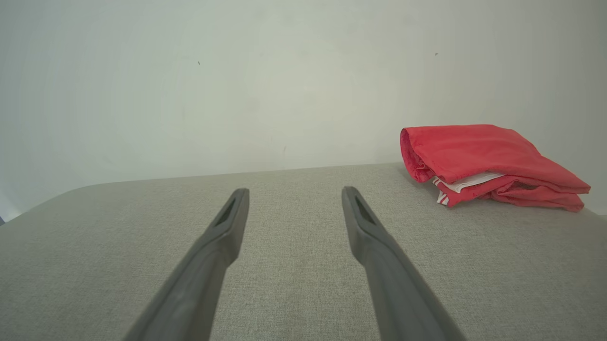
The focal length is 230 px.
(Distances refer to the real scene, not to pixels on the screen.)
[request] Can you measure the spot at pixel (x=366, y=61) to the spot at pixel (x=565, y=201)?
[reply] 458 mm
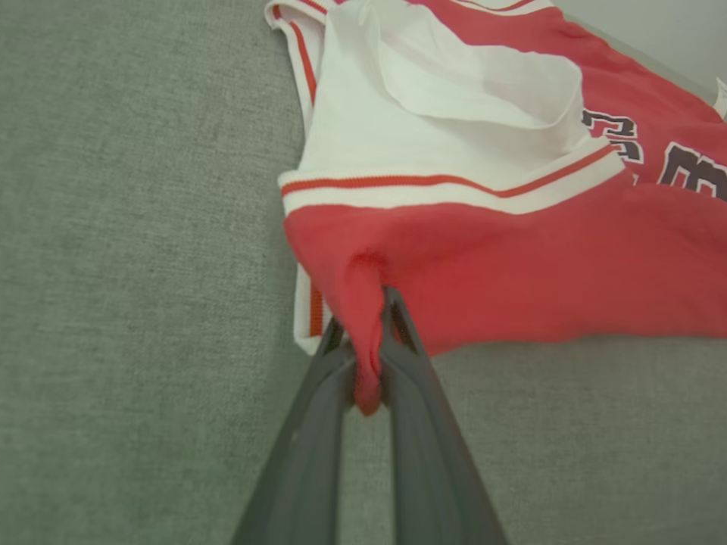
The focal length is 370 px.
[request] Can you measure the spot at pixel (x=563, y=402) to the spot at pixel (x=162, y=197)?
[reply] 167 mm
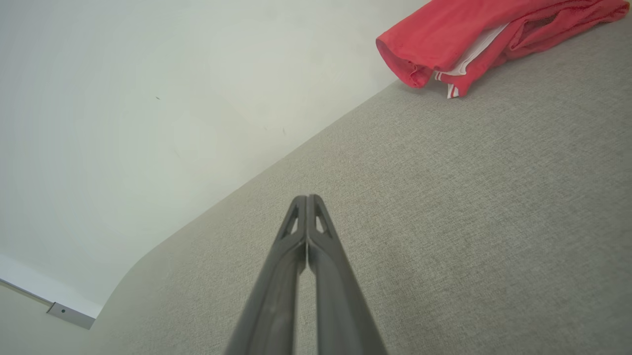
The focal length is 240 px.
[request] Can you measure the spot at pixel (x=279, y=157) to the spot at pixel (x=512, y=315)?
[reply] 607 mm
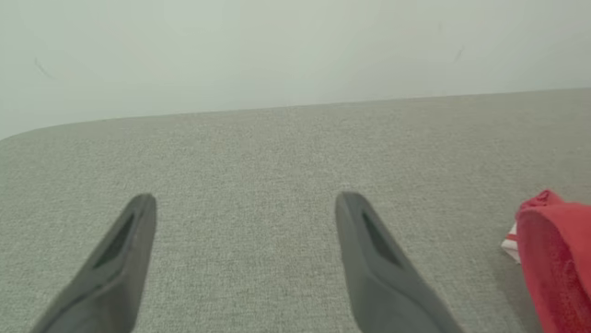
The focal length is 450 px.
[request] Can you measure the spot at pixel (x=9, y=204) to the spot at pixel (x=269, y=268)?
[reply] 234 mm
